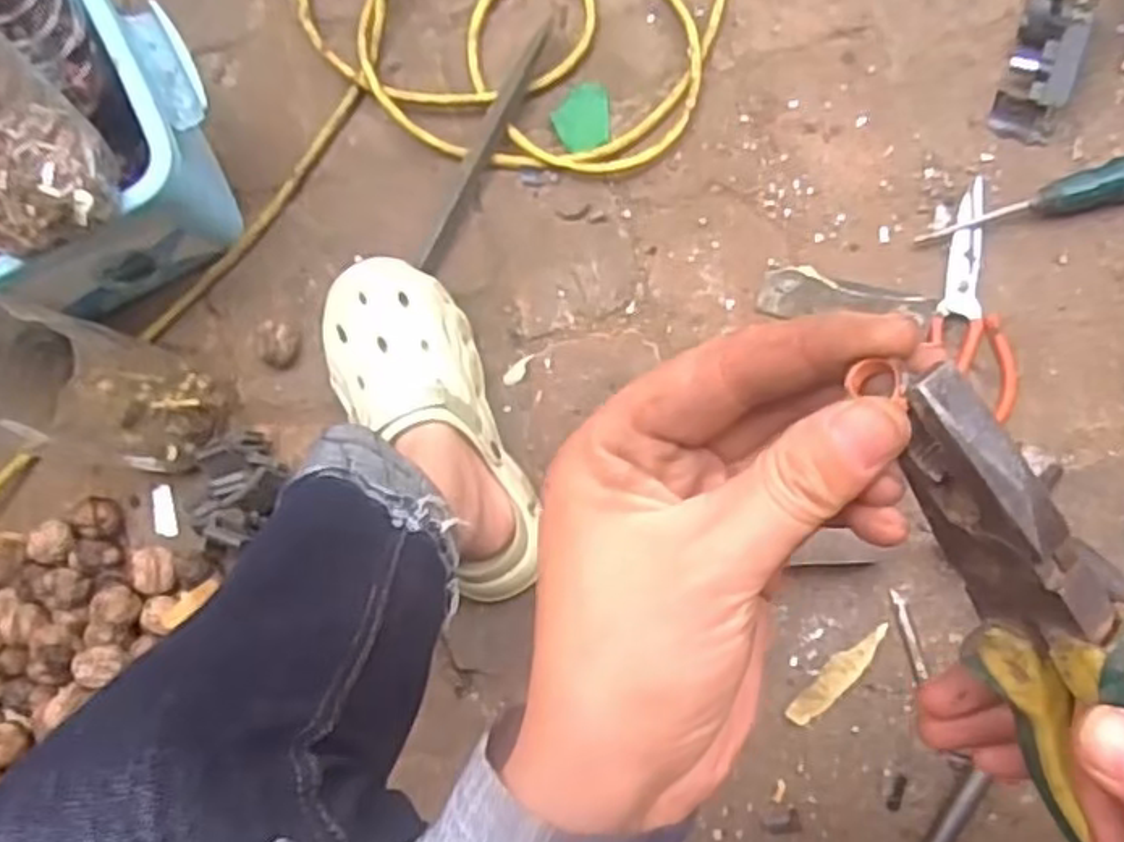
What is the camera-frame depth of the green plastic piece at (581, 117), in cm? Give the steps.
Edge pixels: (584, 82), (584, 153)
Physical size across the view ≈ 5.6 cm
Size in pixels = 153 − 82 = 71 px
Focal length ≈ 910 px
Depth = focal length × physical size ÷ size in pixels = 910 × 5.6 ÷ 71 = 71.8 cm
